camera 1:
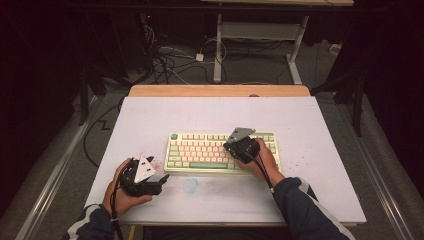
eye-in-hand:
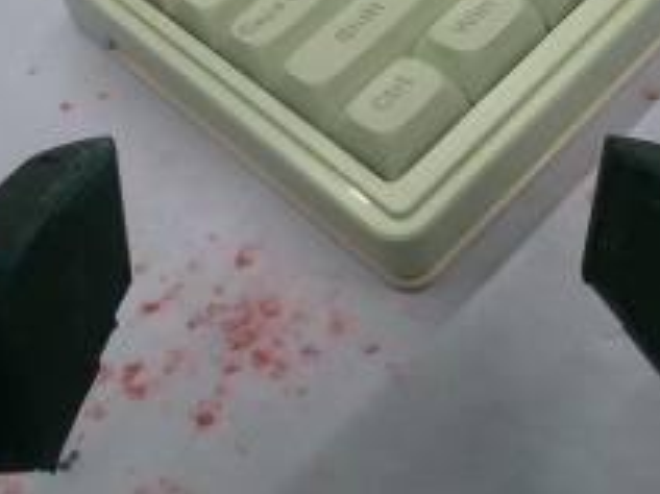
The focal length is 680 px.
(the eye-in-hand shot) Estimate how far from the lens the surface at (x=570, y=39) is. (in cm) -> 19.5 cm
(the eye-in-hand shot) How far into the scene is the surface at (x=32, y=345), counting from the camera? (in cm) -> 8.0 cm
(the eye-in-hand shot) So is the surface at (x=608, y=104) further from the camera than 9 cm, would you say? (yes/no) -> yes
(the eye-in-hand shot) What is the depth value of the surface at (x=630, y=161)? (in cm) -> 10.3 cm
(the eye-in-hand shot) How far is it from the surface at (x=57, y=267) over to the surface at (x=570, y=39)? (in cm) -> 16.3 cm
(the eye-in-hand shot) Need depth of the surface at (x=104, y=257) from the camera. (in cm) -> 10.2 cm
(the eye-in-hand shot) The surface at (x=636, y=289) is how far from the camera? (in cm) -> 10.3 cm
